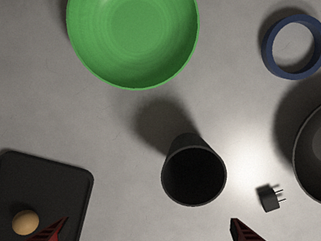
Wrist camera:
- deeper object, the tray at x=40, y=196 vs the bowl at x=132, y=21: The tray
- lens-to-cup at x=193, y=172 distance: 0.462 m
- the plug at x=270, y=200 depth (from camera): 0.471 m
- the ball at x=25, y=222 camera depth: 0.472 m
